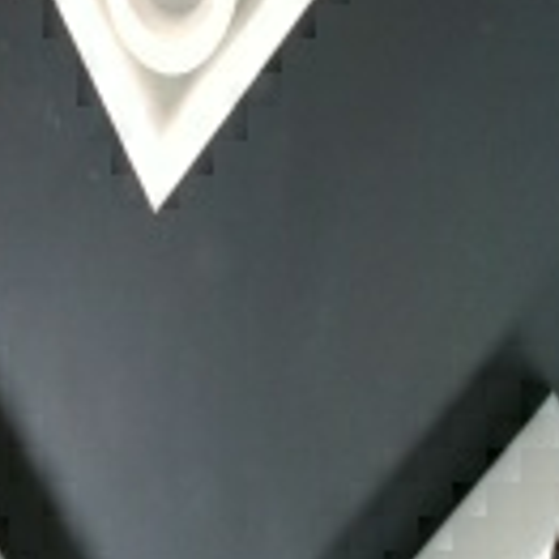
Judging by eye, pixel (249, 185) is 19.1cm from the camera.
The distance from pixel (531, 322) to pixel (283, 518) is 8.1cm.
Pixel (96, 228) sits 18.7cm from the camera.
Straight-line distance, pixel (96, 228) to pixel (168, 488): 5.1cm.
From the lens, pixel (168, 488) is about 20.5cm away.
Pixel (249, 185) and pixel (484, 108) sit about 6.7cm from each other.
Pixel (283, 518) lies at roughly 21.2cm from the camera.
